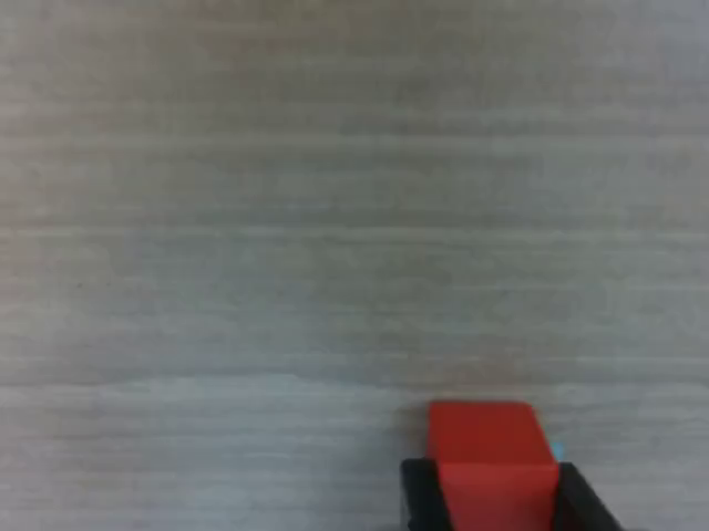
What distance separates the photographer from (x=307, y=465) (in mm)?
179

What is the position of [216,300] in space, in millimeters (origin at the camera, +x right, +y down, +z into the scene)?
(-33, 8, 163)

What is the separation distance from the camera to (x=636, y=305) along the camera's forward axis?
0.527 ft

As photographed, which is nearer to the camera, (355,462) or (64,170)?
(64,170)

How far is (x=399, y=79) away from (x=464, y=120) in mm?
17

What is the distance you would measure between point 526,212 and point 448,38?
0.04 meters

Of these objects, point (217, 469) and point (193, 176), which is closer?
point (193, 176)

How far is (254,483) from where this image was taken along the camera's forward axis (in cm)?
18.1

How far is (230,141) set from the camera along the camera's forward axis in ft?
0.49

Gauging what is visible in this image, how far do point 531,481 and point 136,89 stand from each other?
11.9 centimetres

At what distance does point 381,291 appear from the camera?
16.1 centimetres

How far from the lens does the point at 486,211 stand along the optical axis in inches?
6.06

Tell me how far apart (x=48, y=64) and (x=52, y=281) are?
0.05 metres

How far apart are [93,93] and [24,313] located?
0.06 m

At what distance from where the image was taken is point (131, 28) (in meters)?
0.14

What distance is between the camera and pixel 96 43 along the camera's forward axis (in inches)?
5.66

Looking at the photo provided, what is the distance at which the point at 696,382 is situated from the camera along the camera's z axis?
16.7 centimetres

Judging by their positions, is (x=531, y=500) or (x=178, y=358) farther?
(x=178, y=358)

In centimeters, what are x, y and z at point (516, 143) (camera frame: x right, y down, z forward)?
(3.6, -2.7, 14.8)

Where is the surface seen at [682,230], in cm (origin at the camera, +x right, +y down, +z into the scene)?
(7.4, -0.8, 15.4)
